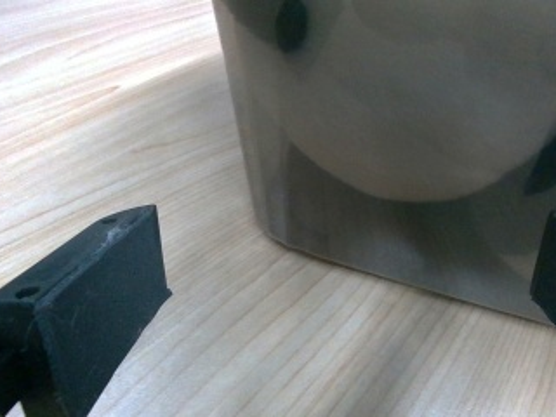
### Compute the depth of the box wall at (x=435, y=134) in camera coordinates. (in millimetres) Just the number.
109

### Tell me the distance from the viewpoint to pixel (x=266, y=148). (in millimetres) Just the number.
134

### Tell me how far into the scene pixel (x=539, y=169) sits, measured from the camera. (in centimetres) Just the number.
8.9

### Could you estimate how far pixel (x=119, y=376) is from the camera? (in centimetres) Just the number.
13.2

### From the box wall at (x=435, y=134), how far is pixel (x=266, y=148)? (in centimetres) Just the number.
5.7

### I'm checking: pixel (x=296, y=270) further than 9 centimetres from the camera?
yes

